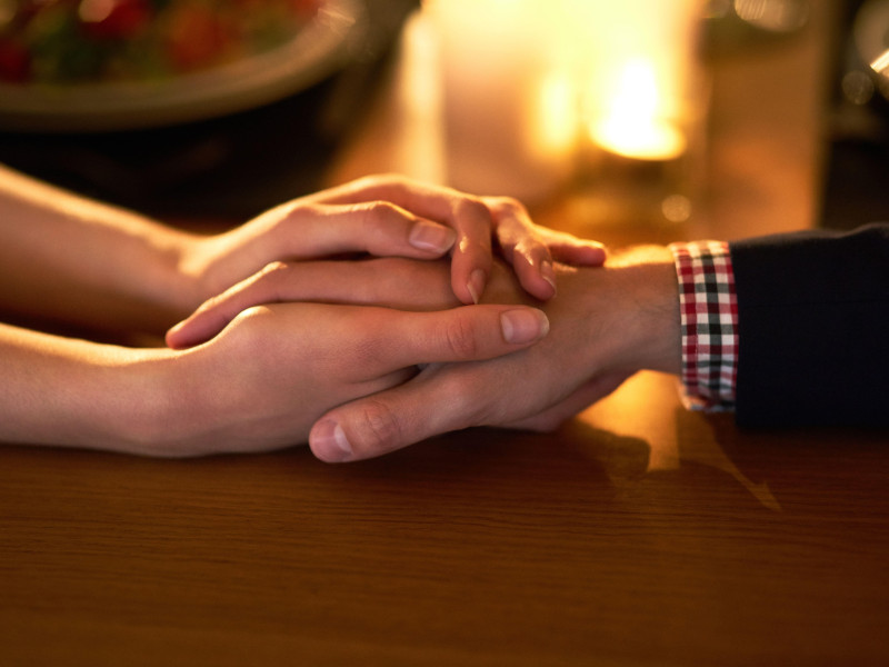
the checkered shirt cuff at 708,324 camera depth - 55.2 centimeters
